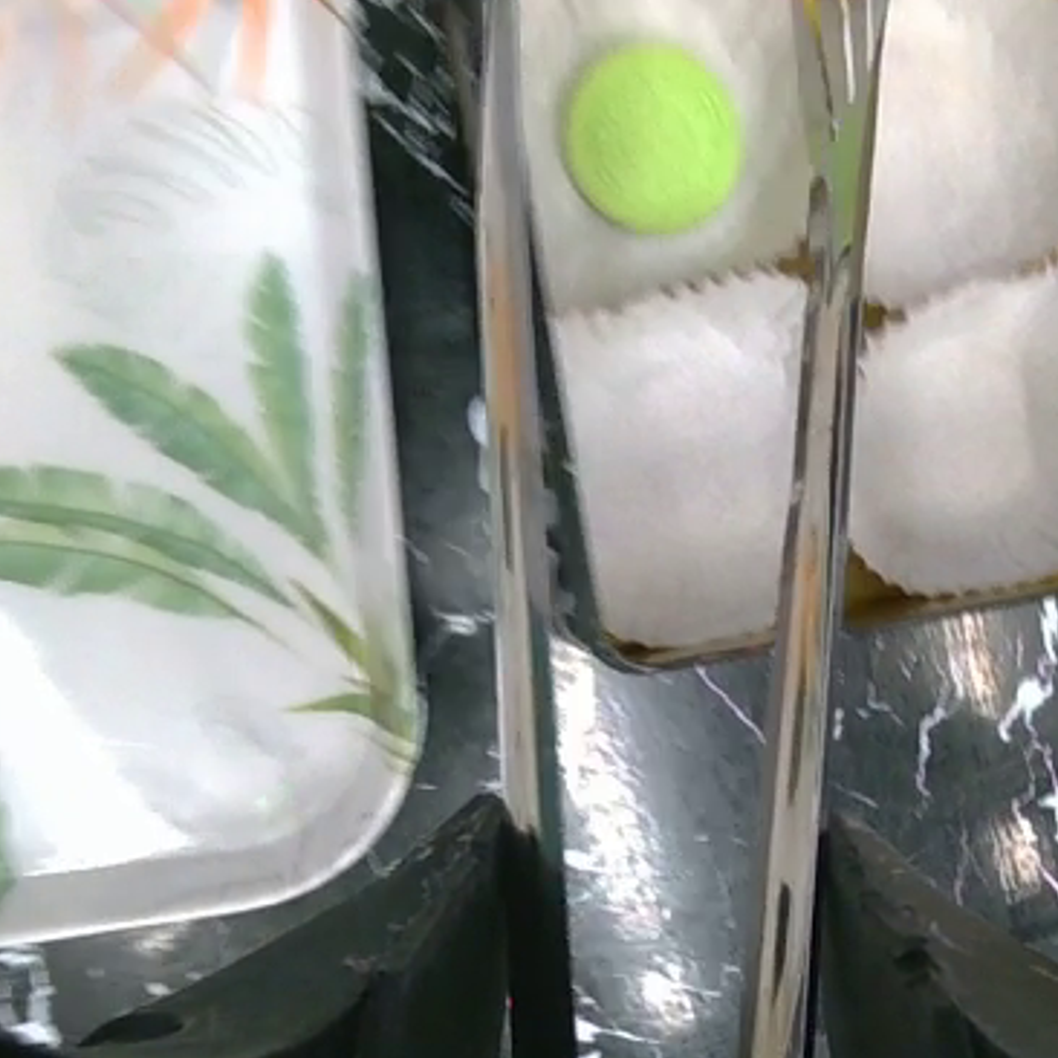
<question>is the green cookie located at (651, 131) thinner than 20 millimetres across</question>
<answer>No.</answer>
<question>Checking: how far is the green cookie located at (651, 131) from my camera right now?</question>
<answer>276 millimetres.</answer>
